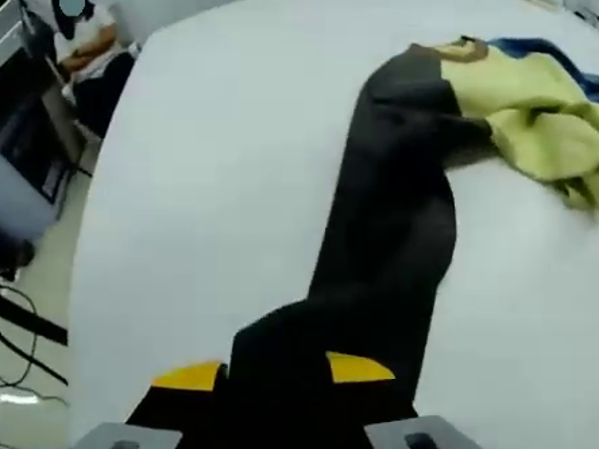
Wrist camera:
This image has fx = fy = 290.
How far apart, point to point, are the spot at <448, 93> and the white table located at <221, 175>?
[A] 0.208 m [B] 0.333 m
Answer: [A]
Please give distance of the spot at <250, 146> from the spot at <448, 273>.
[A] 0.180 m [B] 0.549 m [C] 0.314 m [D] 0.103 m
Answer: [A]
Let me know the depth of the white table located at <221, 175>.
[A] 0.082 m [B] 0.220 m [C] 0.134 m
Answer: [B]
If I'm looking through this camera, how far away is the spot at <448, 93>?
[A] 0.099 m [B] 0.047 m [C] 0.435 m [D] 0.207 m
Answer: [D]
